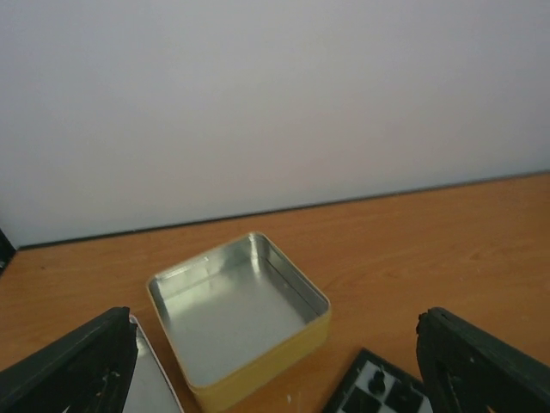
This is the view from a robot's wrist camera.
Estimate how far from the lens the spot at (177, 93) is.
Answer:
Around 0.522 m.
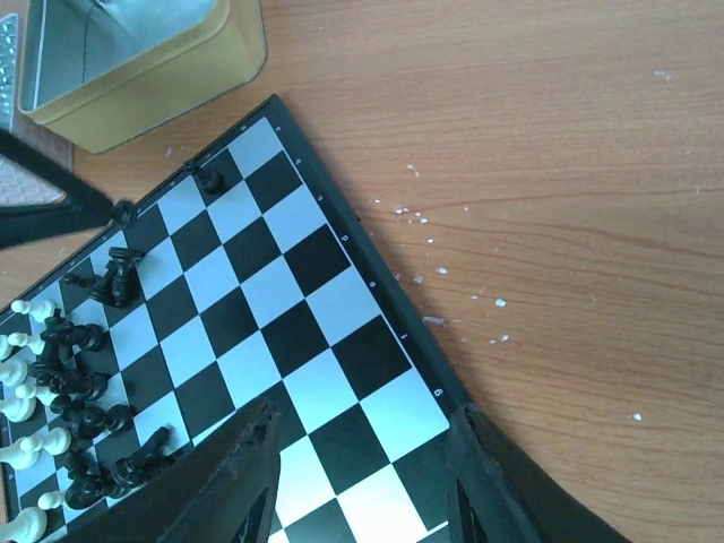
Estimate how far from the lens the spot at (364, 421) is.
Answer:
Around 0.212 m.
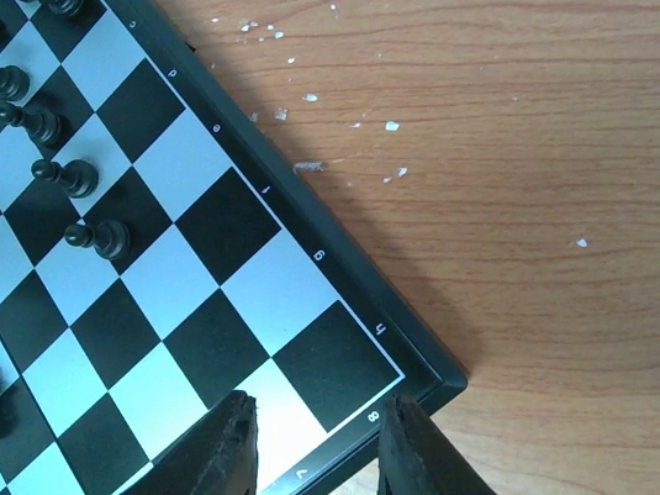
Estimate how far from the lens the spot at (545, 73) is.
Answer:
Around 0.164 m.
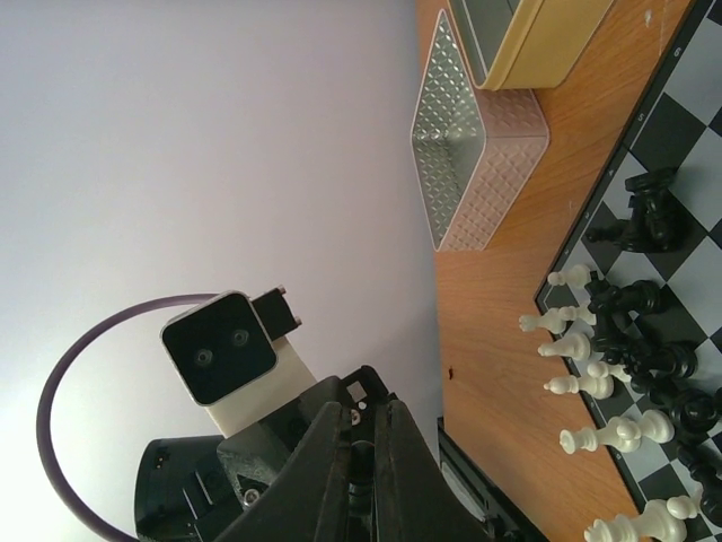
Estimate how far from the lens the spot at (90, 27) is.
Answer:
Around 0.660 m.
